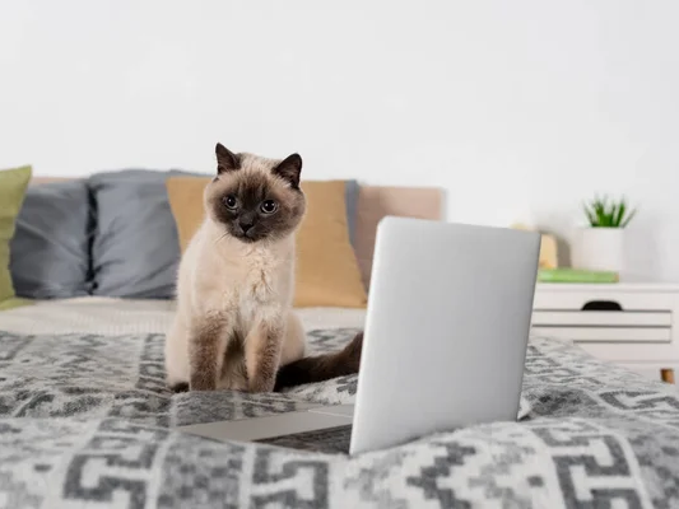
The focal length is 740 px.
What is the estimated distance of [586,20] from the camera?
3005 mm

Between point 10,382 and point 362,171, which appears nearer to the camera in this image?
point 10,382

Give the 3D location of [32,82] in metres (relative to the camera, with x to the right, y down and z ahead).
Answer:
(-1.15, -0.65, 2.78)

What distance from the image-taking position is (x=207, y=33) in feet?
9.31

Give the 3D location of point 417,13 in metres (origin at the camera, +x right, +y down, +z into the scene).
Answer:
(0.31, -0.95, 2.93)

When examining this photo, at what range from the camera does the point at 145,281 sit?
2.45m

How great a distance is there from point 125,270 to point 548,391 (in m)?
1.70

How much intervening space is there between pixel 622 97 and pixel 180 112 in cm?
179

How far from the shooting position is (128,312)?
211 centimetres

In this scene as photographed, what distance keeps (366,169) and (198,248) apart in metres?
1.65

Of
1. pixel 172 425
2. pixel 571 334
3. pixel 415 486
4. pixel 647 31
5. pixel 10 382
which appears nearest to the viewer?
pixel 415 486

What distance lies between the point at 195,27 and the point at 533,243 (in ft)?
7.44

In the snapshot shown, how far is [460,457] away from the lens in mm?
682

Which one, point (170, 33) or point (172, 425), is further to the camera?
point (170, 33)

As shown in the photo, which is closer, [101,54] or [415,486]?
[415,486]

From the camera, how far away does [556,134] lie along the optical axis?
302 cm

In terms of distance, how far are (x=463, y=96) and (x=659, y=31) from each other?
0.87m

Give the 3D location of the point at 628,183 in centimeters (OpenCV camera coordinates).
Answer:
(120, -29, 307)

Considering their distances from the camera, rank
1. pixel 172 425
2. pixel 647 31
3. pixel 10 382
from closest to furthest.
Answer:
pixel 172 425 → pixel 10 382 → pixel 647 31

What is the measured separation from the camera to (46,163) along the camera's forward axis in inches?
110

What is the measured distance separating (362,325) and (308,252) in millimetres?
453

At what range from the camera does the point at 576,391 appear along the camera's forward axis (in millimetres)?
1099

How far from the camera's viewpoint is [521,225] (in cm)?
286
